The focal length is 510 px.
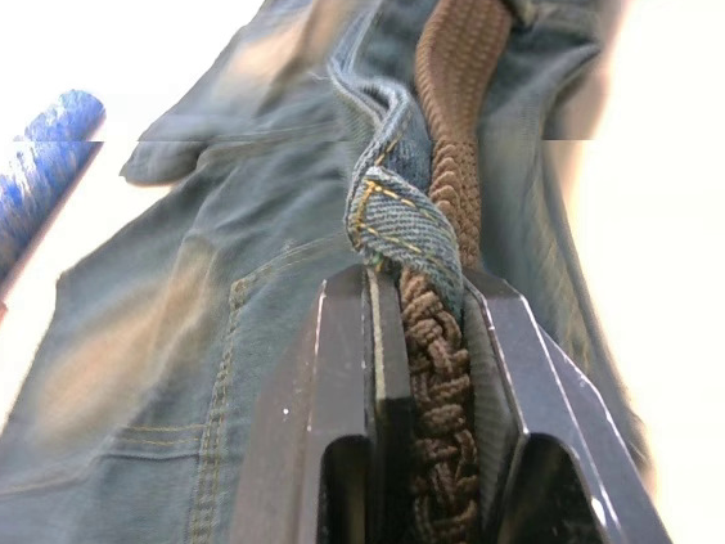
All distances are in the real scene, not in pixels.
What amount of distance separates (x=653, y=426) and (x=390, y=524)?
0.287 ft

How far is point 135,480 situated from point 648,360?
20.4 centimetres

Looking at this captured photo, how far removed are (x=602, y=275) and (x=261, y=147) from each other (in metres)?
0.238

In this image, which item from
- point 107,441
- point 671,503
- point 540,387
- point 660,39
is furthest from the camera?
point 107,441

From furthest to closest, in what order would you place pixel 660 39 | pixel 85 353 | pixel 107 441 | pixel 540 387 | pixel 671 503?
pixel 85 353
pixel 107 441
pixel 660 39
pixel 671 503
pixel 540 387

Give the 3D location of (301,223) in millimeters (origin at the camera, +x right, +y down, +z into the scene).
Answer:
(-31, -25, 257)

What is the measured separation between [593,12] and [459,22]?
99 mm

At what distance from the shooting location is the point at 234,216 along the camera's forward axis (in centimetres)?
30.0

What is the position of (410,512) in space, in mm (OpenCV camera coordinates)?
(6, 30, 63)

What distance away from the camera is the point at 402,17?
0.552ft

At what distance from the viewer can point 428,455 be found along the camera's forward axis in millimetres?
64

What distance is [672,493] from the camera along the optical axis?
110 mm

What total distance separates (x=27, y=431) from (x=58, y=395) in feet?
0.085

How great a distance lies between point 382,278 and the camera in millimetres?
76

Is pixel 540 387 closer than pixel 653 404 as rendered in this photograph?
Yes

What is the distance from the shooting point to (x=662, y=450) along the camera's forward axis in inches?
4.54

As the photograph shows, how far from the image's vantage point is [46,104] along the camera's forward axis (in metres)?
0.593

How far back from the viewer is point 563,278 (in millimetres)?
151

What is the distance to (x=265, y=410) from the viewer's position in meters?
0.061

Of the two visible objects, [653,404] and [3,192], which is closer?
[653,404]

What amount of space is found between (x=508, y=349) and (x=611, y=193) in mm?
120

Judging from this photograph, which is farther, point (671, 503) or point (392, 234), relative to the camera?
point (671, 503)

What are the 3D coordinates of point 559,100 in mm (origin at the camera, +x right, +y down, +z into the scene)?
(78, -67, 196)
